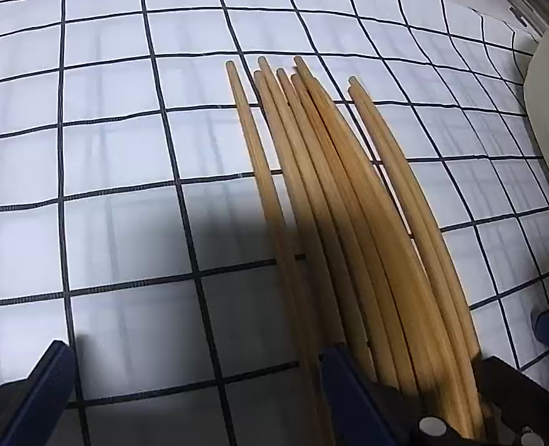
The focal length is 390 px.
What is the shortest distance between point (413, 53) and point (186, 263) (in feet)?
0.709

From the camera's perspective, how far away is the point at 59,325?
11.3 centimetres

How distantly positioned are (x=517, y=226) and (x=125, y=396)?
0.716ft

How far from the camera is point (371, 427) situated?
80 mm

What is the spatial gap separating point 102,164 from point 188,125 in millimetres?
42

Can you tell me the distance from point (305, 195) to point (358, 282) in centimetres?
4.1

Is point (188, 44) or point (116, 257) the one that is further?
point (188, 44)

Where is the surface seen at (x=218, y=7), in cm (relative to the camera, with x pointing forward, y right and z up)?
(20.4, -2.8, 12.9)

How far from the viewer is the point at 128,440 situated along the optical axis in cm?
10.3

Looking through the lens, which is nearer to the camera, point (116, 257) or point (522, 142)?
point (116, 257)

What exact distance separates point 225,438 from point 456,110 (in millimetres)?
227

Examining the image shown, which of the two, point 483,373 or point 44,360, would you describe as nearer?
point 44,360

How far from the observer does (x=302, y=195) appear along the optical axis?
6.24 inches

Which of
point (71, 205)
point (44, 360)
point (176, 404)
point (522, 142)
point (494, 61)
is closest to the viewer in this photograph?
point (44, 360)

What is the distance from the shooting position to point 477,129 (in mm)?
224

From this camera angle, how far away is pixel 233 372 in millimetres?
122

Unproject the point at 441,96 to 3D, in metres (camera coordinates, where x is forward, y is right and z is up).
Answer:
(0.227, 0.112, 0.082)

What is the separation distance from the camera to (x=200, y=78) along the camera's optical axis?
179mm

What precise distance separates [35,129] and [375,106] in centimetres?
17.0

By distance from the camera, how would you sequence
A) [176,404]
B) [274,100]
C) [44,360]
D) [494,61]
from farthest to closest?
[494,61]
[274,100]
[176,404]
[44,360]

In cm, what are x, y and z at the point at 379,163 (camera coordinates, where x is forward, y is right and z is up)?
(18.3, 5.2, 2.9)

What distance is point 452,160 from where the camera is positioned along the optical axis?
0.201 meters

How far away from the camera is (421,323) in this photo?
0.145 meters
